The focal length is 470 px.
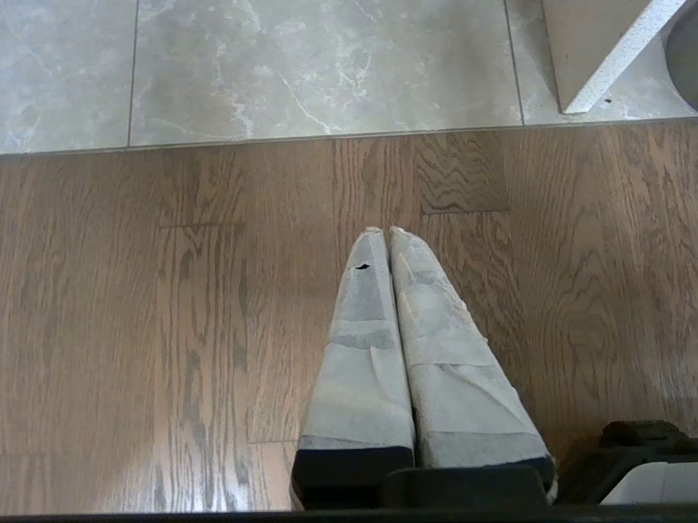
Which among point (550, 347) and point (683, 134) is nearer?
point (550, 347)

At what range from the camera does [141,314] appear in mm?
663

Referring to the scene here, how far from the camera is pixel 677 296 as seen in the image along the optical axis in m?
0.669

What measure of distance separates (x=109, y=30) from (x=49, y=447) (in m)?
0.648

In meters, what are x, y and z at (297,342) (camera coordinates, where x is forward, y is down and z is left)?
(0.655, 0.113, 0.072)

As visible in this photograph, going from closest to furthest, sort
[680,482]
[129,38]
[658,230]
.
[680,482] < [658,230] < [129,38]

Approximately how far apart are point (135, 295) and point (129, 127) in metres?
0.267

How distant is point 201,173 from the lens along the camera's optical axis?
0.714 metres

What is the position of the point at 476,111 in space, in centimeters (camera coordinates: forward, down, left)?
(73.6, -23.2, -19.6)

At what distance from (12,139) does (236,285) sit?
430 mm

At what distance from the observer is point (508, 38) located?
766mm

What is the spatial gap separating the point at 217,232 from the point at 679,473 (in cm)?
59.7

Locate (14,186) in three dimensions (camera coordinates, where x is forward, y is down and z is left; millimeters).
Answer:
(709, -114, 506)

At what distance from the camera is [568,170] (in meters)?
0.712

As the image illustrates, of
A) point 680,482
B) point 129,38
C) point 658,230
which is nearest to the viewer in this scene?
point 680,482

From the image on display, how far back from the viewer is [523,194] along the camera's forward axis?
0.705 m

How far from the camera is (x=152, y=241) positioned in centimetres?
68.8

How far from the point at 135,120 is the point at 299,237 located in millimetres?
323

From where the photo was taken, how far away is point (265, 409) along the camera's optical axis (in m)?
0.633

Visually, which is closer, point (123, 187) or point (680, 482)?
point (680, 482)

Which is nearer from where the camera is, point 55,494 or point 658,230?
point 55,494

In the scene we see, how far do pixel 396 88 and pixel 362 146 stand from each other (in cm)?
11.2

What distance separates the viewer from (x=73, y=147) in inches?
28.51
